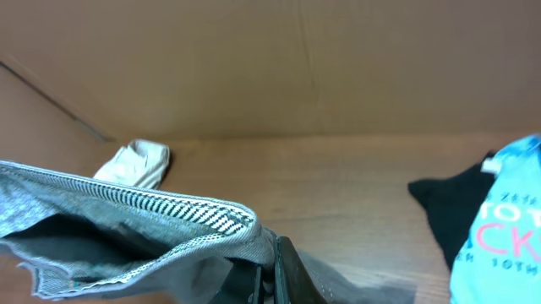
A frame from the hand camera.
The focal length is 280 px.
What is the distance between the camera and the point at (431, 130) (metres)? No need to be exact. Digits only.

0.72

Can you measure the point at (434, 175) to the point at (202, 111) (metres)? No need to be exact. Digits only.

0.65

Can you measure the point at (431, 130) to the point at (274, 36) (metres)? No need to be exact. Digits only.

0.48

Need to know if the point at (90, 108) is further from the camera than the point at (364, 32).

Yes.

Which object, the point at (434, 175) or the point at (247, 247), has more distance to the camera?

point at (434, 175)

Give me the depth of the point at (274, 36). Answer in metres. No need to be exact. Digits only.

0.59

